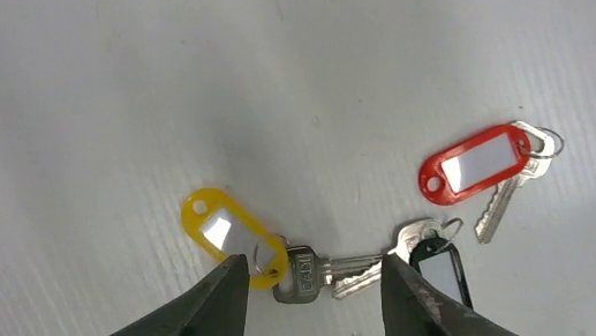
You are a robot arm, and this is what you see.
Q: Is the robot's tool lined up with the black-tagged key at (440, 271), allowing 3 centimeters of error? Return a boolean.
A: false
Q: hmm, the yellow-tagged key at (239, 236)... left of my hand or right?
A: left
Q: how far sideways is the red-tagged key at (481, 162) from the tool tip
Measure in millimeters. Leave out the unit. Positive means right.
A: 69
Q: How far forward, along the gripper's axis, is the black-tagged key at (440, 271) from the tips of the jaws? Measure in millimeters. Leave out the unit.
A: 18
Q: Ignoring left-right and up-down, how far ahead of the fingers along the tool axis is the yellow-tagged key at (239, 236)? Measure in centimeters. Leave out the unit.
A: 2.5
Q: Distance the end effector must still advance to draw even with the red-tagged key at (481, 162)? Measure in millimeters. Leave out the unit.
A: 50
